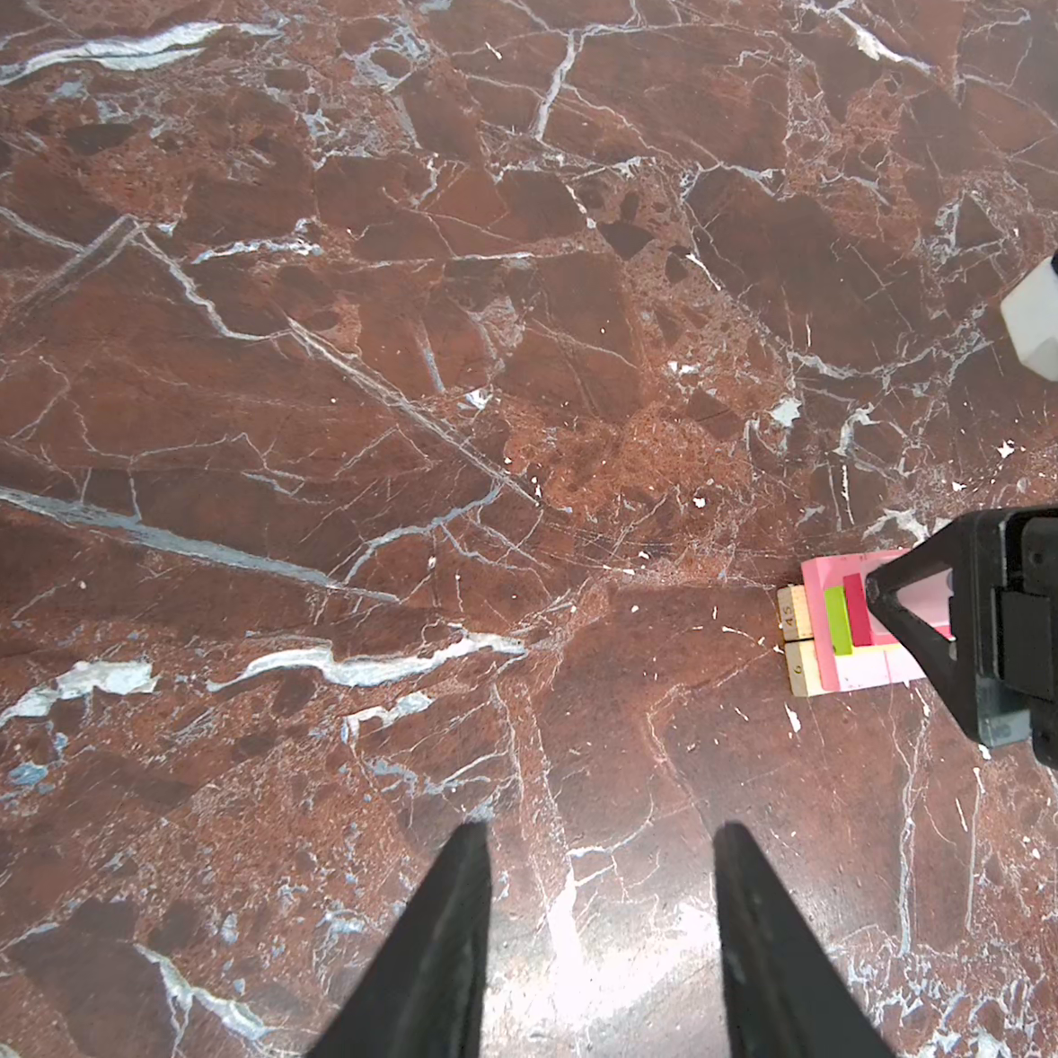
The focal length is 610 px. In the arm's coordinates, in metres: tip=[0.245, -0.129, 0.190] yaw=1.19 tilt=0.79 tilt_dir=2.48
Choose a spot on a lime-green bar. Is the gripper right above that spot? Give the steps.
Lime-green bar: at (833, 592)
Spot straight below the gripper: (491, 765)
Gap right in the image ≈ 0.153 m
Gap up in the image ≈ 0.070 m
Image right, in the arm's axes = (cos(yaw), sin(yaw)) = (cos(1.19), sin(1.19)) = (0.372, 0.928)
Image up, in the arm's axes = (-sin(yaw), cos(yaw)) = (-0.928, 0.372)
Move = gap right × image right + gap up × image up = 0.153 × (0.372, 0.928) + 0.070 × (-0.928, 0.372) = (-0.008, 0.168) m
Goal = tip + move = (0.245, -0.129) + (-0.008, 0.168) = (0.237, 0.039) m
Distance to move = √((-0.008)² + 0.168²) = 0.168 m
Lined up (within 0.02 m)? 0.168 ≥ 0.02, so no
